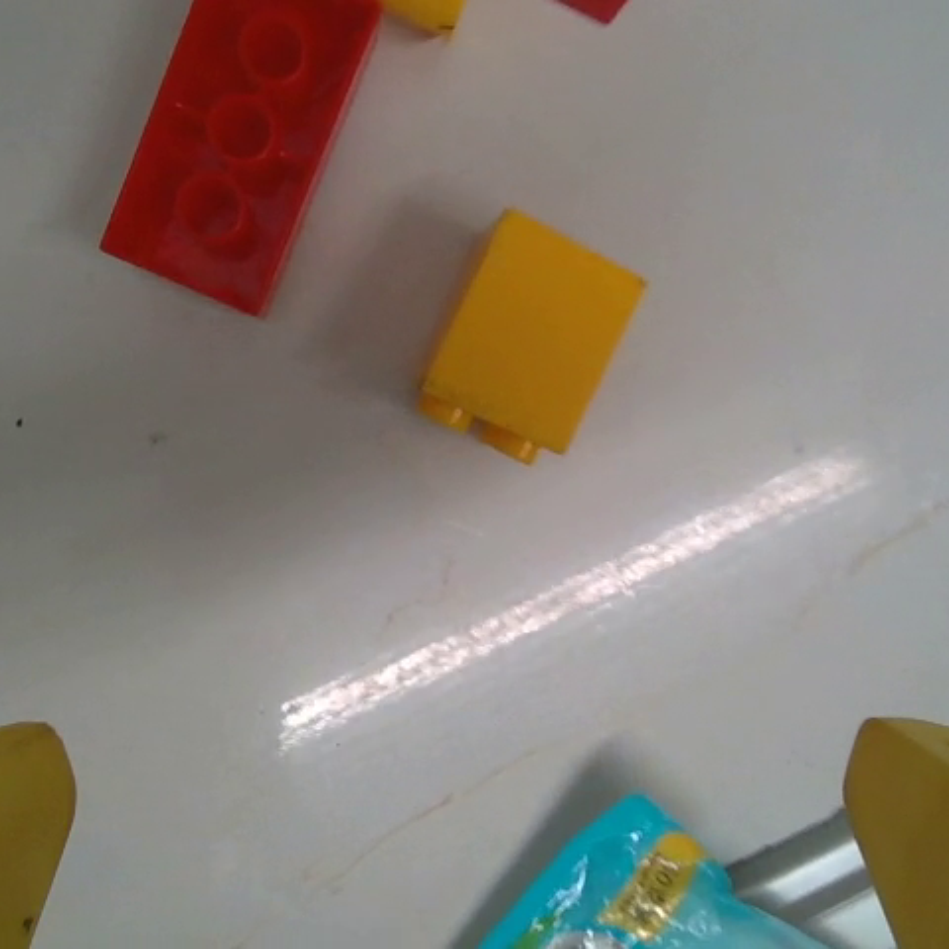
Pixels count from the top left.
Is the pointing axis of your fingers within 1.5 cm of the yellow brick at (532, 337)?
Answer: no
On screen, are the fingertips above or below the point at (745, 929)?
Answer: The fingertips appear above the point at (745, 929) in the photo.
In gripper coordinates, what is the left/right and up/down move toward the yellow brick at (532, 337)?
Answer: It's 1.5 cm to the right and 3.1 cm up in the gripper's frame.
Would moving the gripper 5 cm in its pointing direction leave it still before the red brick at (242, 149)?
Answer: yes
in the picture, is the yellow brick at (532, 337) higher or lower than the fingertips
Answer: The yellow brick at (532, 337) is higher in the picture.
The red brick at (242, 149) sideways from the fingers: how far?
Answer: 4.0 cm to the left.
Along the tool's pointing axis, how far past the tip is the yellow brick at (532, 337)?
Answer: 7.7 cm from the fingertips.
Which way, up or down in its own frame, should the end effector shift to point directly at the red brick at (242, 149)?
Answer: In the gripper frame, pointing straight at the red brick at (242, 149) requires the gripper to move up.
